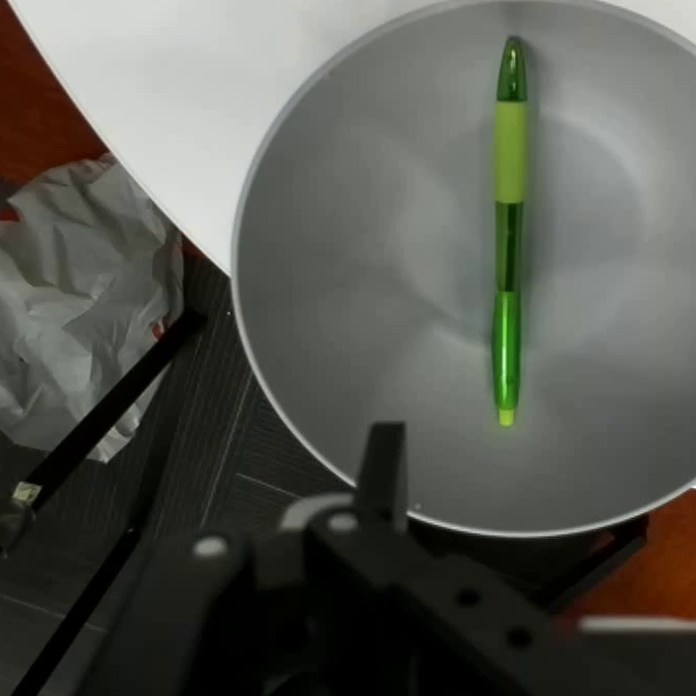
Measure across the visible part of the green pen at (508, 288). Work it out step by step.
Actual span ≈ 12.9 cm
Endpoints: (507, 425), (511, 37)
Apparent span = √((511 − 507)² + (425 − 37)²) = 388 px
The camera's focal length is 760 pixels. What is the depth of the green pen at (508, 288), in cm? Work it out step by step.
Distance = focal length × actual span ÷ apparent span = 760 × 12.9 ÷ 388 = 25.3 cm
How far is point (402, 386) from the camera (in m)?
0.27
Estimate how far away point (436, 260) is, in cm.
27.7
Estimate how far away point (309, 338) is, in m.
0.24
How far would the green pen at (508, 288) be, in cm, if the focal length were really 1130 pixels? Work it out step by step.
Distance = focal length × actual span ÷ apparent span = 1130 × 12.9 ÷ 388 = 37.6 cm
